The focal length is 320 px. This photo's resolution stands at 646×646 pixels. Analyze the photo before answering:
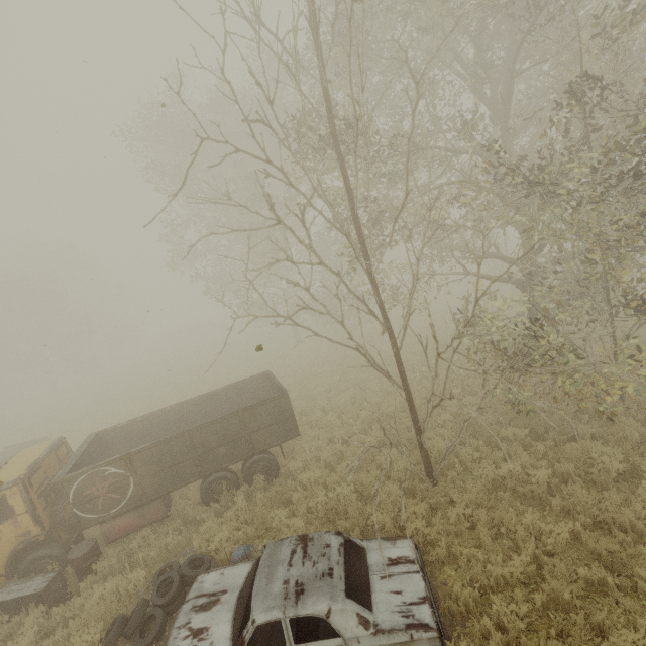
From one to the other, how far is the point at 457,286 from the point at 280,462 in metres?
26.2

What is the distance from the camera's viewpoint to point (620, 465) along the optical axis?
6.39 metres

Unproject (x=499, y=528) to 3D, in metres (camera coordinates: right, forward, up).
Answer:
(3.40, 6.23, -3.96)

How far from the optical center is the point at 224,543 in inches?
287

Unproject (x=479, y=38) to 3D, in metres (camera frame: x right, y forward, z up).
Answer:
(4.77, 9.82, 8.64)

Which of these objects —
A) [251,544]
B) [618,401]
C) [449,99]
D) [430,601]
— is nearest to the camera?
[430,601]

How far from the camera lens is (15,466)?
8.34 meters

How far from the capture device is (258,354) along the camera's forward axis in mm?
25156

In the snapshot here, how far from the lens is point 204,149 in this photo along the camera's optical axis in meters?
18.8

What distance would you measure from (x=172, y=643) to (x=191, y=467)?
13.1ft

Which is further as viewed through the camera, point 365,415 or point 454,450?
point 365,415

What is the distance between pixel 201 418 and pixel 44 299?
26250mm

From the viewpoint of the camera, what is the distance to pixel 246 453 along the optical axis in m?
9.23

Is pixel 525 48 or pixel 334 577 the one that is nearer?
pixel 334 577

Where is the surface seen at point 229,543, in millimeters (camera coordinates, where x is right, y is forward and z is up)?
(-2174, 7520, -5134)

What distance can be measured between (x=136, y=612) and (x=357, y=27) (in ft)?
49.5

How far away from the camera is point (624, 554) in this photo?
486 centimetres

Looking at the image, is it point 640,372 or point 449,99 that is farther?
point 449,99

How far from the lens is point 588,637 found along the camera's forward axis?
4.34 metres

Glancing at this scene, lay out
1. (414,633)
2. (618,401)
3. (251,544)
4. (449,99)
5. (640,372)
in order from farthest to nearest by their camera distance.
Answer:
(449,99) → (618,401) → (251,544) → (640,372) → (414,633)

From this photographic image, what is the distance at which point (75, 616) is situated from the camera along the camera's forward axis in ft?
22.4

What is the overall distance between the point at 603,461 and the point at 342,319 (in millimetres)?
6206

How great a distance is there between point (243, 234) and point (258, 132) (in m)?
6.65
